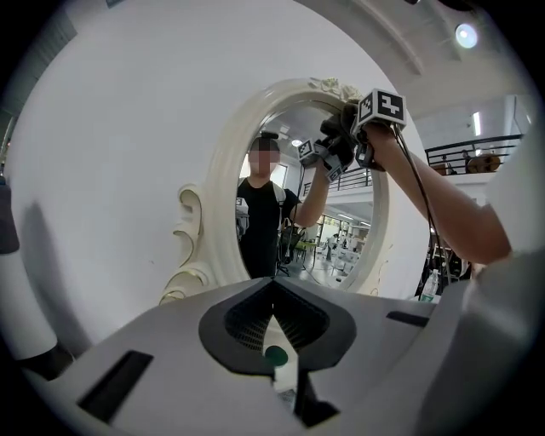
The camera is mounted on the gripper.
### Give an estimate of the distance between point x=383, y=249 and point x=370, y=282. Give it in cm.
11.6

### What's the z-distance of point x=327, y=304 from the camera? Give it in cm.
6.2

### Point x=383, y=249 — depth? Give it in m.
0.331

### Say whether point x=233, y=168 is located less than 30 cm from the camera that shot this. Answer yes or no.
yes

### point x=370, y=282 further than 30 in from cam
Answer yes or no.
no

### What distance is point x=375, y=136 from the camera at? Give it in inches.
7.7

